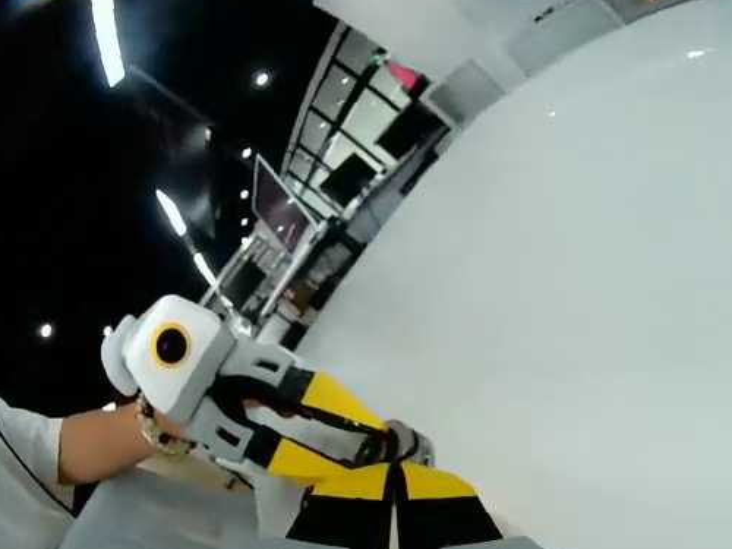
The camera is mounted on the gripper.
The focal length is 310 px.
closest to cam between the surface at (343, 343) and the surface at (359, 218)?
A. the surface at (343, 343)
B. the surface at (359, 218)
A
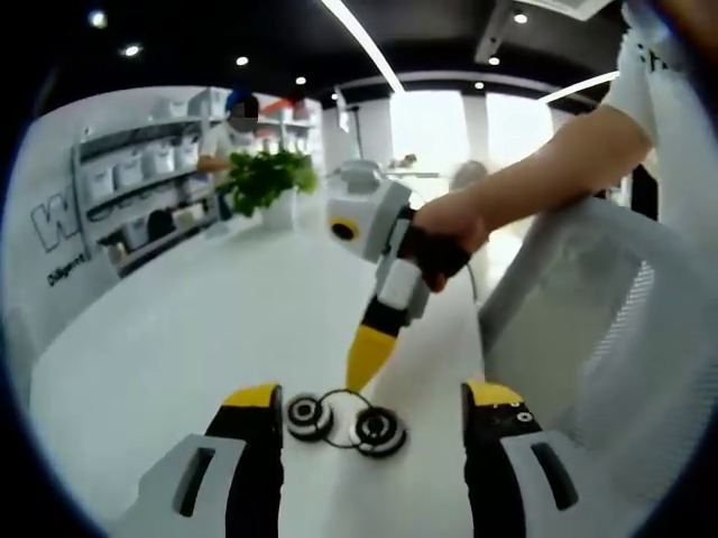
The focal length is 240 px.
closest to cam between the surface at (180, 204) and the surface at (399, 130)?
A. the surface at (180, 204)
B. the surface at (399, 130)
A
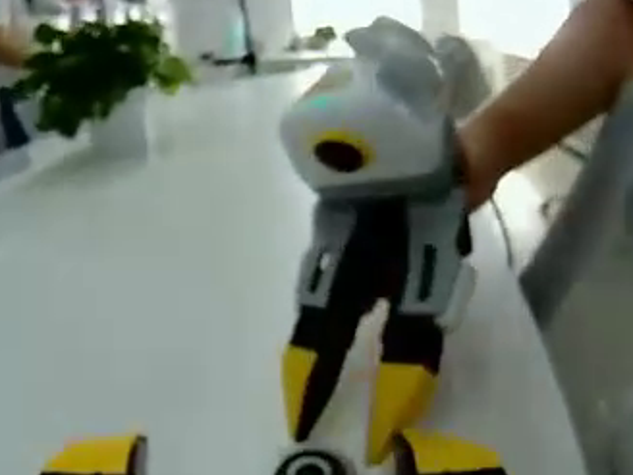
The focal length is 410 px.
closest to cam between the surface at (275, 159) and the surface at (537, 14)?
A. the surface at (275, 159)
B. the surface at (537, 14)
A
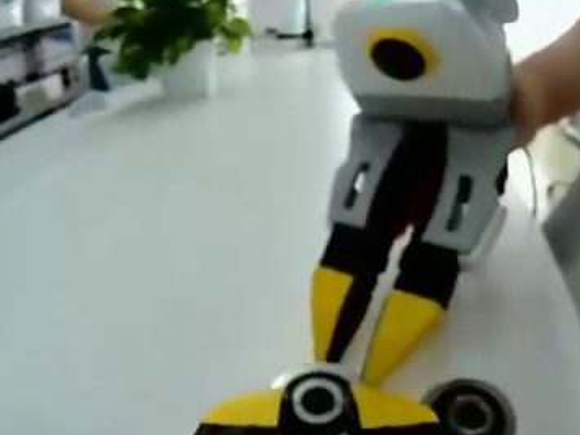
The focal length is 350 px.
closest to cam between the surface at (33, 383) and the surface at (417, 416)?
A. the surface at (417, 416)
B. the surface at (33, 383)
A
